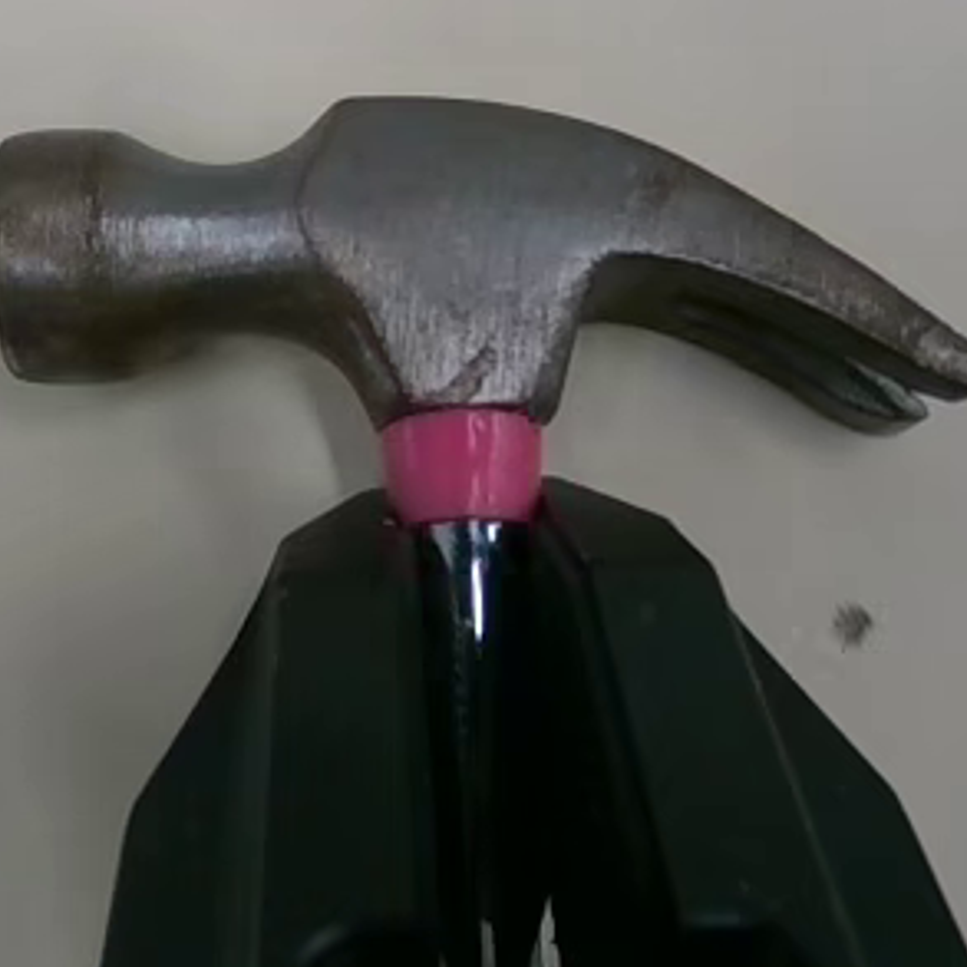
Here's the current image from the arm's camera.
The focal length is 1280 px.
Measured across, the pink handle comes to 1.1 cm.
